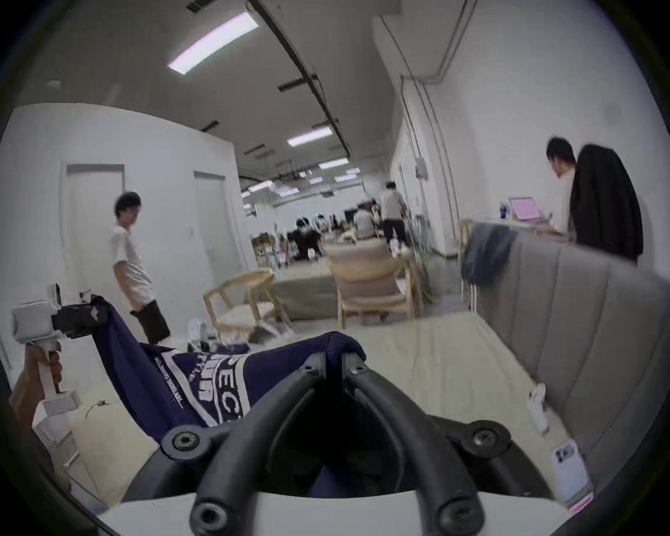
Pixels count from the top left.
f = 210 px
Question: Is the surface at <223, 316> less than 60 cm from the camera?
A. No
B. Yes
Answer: A

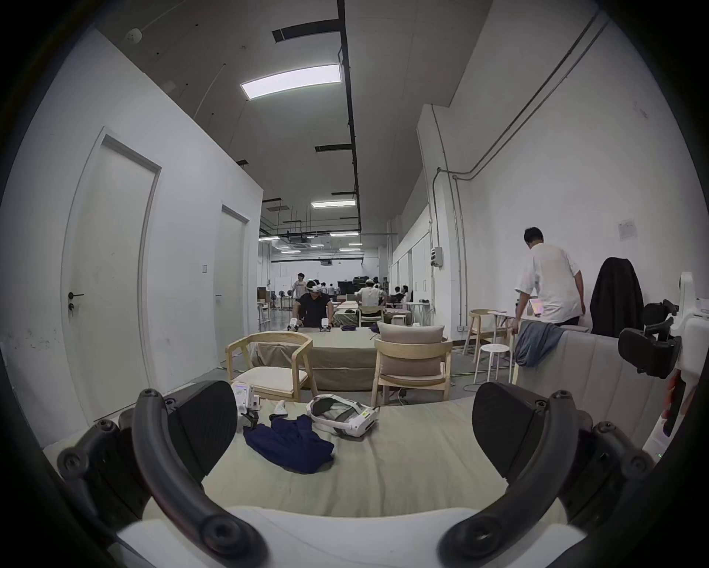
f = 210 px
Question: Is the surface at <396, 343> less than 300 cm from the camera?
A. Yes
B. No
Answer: A

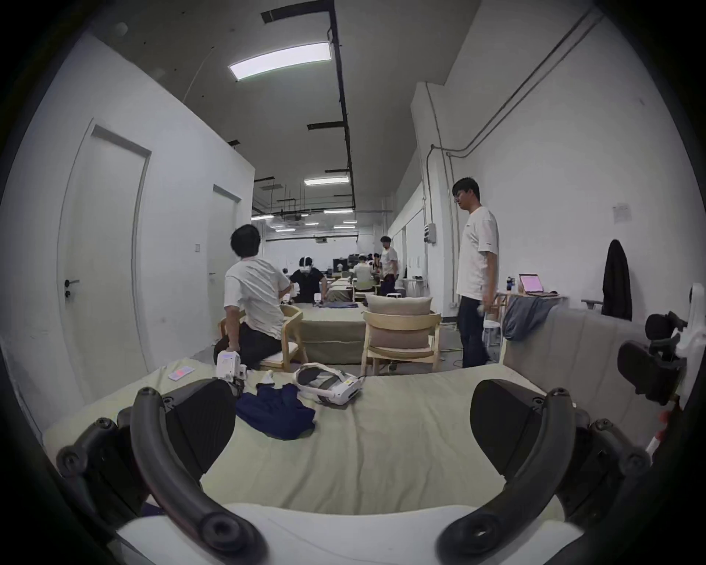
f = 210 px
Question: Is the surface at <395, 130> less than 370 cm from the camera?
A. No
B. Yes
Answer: A

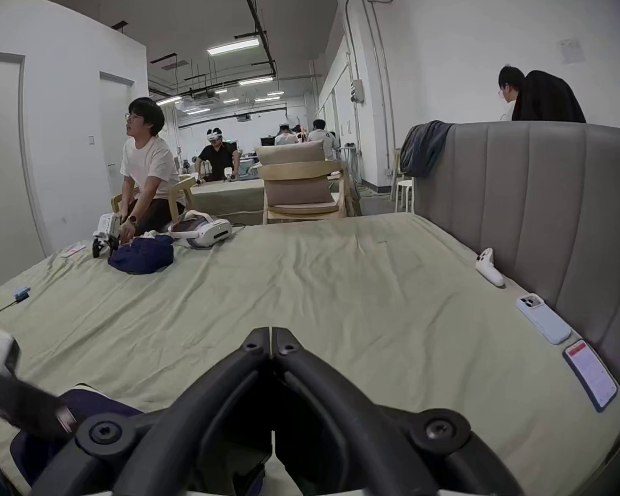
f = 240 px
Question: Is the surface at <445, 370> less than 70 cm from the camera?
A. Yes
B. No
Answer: A

